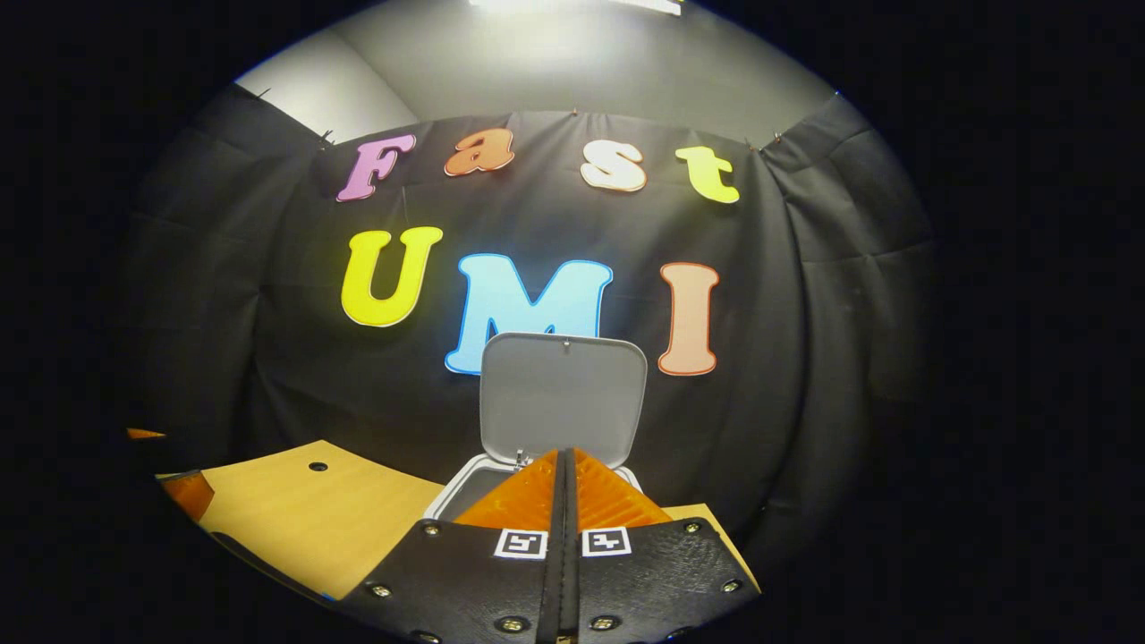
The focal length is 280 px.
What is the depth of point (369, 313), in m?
0.58
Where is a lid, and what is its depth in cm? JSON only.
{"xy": [562, 381], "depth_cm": 31.2}
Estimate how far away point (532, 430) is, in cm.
31.5
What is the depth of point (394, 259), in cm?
60.8
